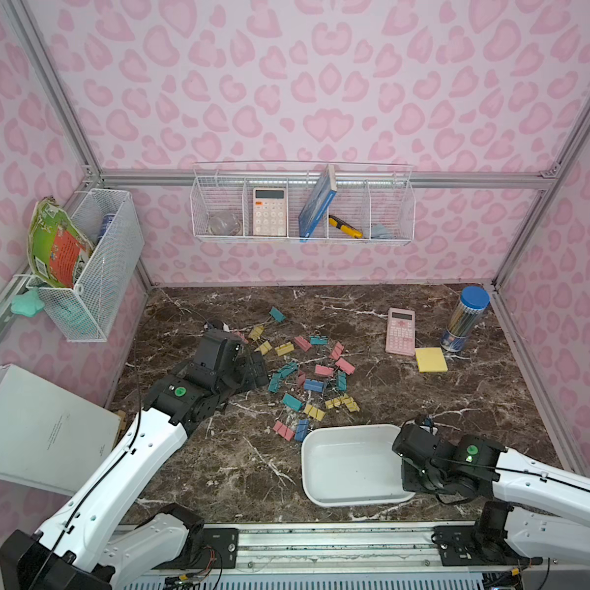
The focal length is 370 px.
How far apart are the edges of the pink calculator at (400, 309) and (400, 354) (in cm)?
16.3
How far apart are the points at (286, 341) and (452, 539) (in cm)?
61.5
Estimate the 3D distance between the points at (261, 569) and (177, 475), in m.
0.274
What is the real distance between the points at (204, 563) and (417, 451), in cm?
48.0
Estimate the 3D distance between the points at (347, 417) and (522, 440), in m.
0.424
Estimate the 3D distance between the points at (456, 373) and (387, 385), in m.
0.195
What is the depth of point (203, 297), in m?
1.207
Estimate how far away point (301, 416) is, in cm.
93.6
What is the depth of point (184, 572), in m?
0.731
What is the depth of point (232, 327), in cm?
112.6
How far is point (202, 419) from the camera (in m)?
0.532
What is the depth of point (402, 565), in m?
0.732
